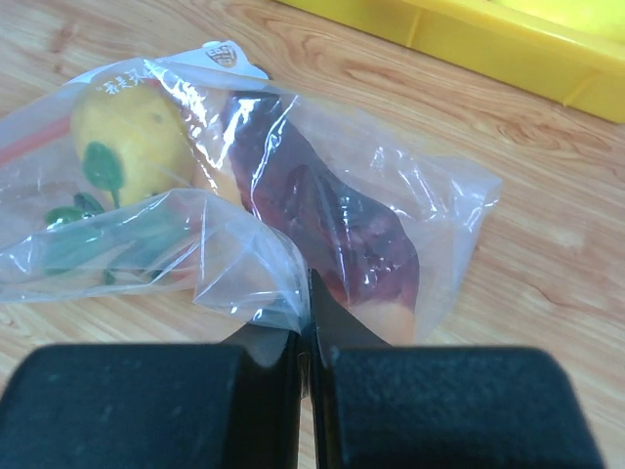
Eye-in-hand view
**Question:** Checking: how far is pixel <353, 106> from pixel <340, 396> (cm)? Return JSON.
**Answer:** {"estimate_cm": 28}

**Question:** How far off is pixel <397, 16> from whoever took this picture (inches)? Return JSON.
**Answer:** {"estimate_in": 11}

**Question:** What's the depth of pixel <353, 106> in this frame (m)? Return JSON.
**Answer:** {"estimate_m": 0.29}

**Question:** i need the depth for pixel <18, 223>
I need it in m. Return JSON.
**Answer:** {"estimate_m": 0.23}

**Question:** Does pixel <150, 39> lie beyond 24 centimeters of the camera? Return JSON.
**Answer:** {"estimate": true}

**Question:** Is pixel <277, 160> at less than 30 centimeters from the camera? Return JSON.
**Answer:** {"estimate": true}

